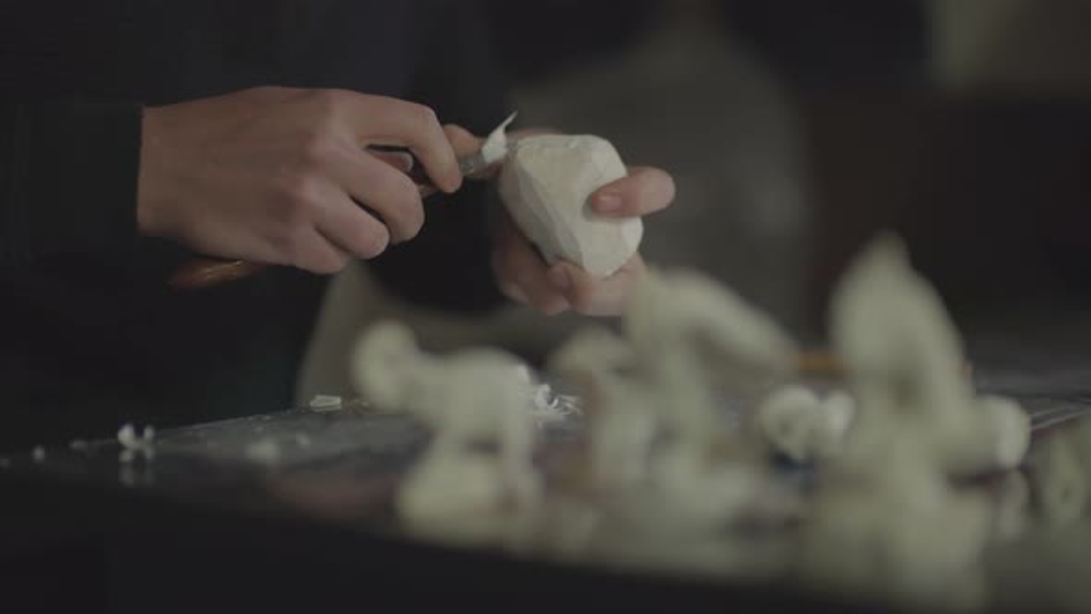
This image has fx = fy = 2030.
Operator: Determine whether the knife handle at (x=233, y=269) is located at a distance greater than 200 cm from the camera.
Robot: no
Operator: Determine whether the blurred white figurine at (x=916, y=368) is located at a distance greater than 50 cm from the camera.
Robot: yes
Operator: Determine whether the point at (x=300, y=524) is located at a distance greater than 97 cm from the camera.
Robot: no
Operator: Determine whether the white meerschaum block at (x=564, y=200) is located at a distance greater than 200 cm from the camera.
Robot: no
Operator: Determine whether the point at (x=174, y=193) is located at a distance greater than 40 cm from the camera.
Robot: yes
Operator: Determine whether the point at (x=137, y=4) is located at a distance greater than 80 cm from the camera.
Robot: yes
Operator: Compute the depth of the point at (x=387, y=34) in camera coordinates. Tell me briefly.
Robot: Its depth is about 126.5 cm.
